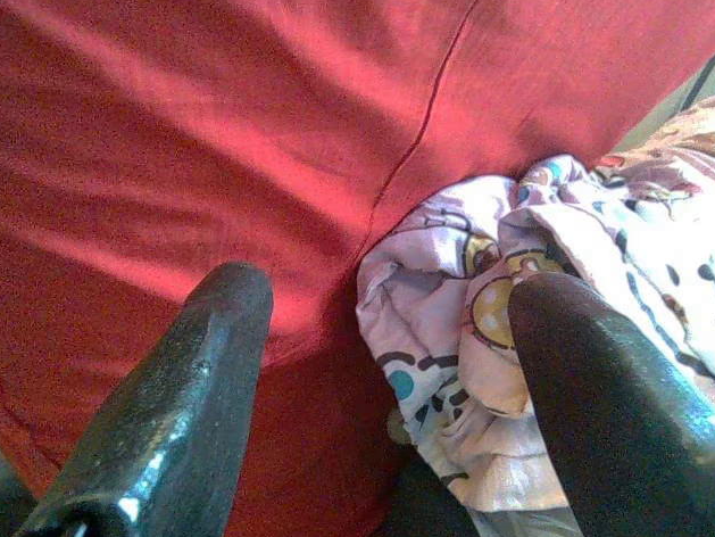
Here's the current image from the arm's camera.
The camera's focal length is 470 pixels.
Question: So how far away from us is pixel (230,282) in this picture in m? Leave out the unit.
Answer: 0.09

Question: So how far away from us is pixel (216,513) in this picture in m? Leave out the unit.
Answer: 0.07

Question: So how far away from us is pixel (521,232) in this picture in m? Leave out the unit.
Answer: 0.39

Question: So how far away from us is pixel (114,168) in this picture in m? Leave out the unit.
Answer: 0.18

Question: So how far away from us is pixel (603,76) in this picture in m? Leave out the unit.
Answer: 0.48

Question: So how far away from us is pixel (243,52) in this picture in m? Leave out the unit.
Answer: 0.18

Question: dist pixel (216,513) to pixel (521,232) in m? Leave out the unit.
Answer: 0.37

